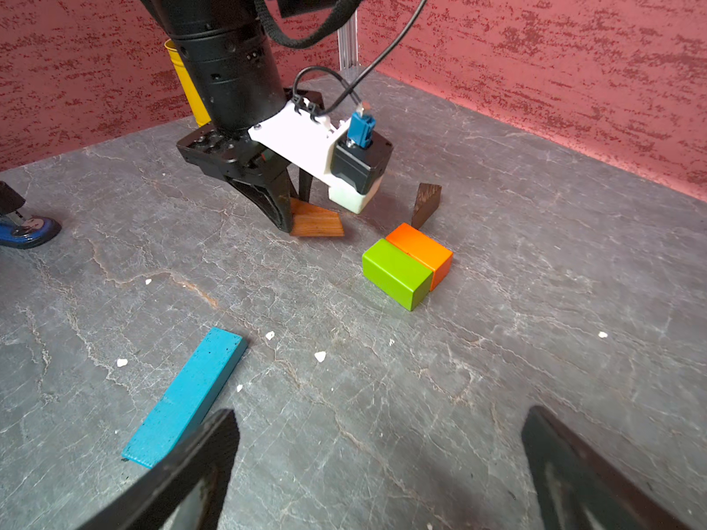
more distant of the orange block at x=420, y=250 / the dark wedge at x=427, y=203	The dark wedge
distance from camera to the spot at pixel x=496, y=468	19.0 cm
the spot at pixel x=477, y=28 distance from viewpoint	48.5 cm
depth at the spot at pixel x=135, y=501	6.5 cm
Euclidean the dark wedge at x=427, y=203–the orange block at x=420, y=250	7.4 cm
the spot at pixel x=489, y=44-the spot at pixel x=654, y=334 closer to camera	The spot at pixel x=654, y=334
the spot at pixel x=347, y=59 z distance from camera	75.1 cm
